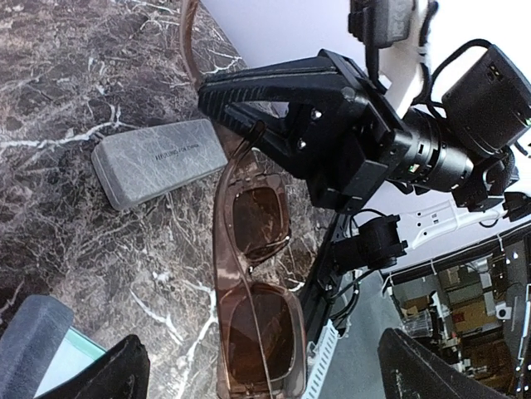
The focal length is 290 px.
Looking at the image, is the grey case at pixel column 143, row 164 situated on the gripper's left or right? Left, as far as I can tell.
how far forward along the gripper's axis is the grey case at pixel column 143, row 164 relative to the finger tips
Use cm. Estimated 17.6 cm.
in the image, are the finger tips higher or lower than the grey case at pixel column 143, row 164 The finger tips are lower in the image.
